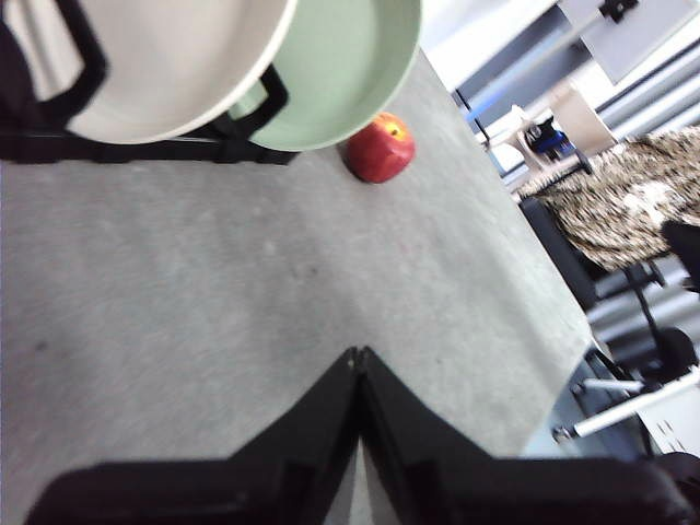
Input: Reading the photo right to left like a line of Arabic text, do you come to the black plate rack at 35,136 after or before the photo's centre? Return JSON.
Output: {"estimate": "after"}
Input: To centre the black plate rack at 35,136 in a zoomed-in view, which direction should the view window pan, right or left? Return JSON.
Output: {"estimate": "left"}
